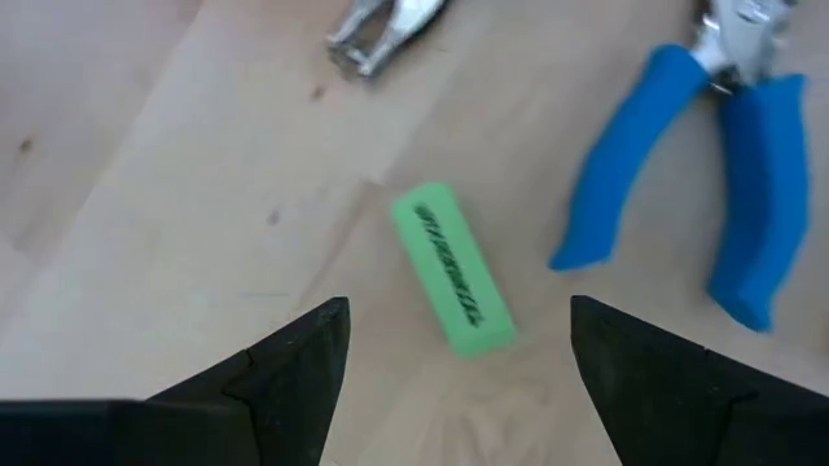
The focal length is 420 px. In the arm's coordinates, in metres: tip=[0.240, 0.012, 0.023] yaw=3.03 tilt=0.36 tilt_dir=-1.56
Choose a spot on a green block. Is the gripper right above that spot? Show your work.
Green block: pixel (446, 269)
Where the gripper would land: (453, 296)
Offset right in the image ≈ -0.002 m
Offset up in the image ≈ 0.009 m
Image right, in the arm's axes = (cos(yaw), sin(yaw)) = (cos(3.03), sin(3.03)) = (-0.994, 0.111)
Image up, in the arm's axes = (-sin(yaw), cos(yaw)) = (-0.111, -0.994)
Move = offset right * image right + offset up * image up = -0.002 * (-0.994, 0.111) + 0.009 * (-0.111, -0.994) = (0.001, -0.009) m
Target = tip + move = (0.240, 0.012) + (0.001, -0.009) = (0.241, 0.003) m
Distance to move = sqrt(0.001^2 + (-0.009)^2) = 0.009 m
Lined up (within 0.02 m)? 0.009 < 0.02, so yes
